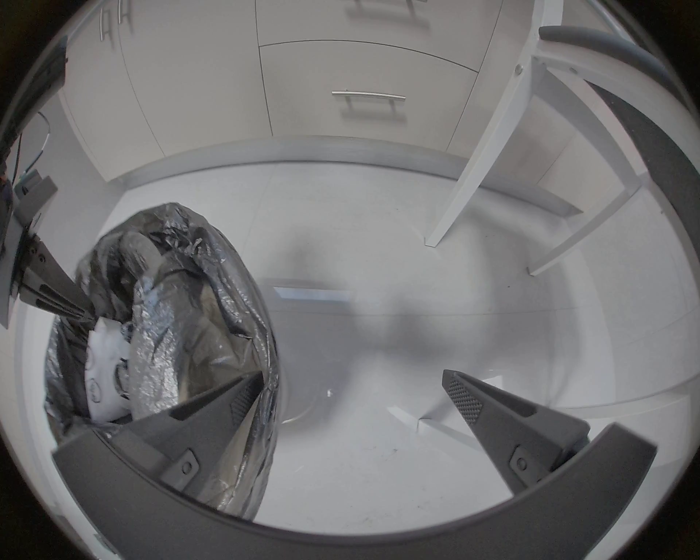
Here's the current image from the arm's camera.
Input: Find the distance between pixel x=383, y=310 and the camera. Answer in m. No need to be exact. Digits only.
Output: 0.34
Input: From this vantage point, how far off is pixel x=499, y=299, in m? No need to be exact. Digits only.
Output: 0.36
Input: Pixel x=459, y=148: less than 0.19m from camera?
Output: No.
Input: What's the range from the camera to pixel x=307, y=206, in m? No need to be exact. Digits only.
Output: 0.43
